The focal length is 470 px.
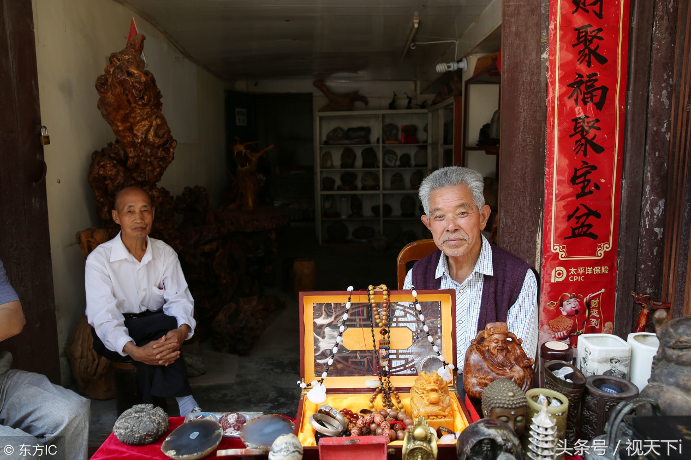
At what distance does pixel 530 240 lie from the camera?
2.37 meters

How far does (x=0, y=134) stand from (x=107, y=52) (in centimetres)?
141

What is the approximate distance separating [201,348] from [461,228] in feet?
9.34

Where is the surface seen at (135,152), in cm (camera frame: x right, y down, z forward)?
(-131, -49, 291)

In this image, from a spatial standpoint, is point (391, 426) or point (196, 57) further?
point (196, 57)

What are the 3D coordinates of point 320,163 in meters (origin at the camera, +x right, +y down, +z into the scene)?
(-0.41, -1.09, 7.58)

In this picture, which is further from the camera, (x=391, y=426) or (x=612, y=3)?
(x=612, y=3)

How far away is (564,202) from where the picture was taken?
2.24 m

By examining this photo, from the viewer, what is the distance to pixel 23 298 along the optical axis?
226 centimetres

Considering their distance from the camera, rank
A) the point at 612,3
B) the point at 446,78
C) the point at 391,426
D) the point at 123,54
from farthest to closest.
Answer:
the point at 446,78 > the point at 123,54 > the point at 612,3 > the point at 391,426

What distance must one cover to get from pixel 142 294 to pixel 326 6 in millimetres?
2682

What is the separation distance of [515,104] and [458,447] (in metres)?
1.91

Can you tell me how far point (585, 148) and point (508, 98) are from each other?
0.46m

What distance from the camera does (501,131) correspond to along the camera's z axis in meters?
2.47

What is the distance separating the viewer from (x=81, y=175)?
289 centimetres

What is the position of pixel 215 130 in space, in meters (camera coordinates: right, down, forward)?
(-1.74, -1.33, 6.22)

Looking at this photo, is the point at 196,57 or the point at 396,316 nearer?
the point at 396,316

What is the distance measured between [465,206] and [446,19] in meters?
3.11

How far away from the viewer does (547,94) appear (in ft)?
7.21

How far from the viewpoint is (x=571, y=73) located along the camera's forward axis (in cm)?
217

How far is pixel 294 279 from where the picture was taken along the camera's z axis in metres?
5.12

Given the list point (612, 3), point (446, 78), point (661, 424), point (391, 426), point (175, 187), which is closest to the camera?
point (661, 424)

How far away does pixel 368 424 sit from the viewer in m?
1.09
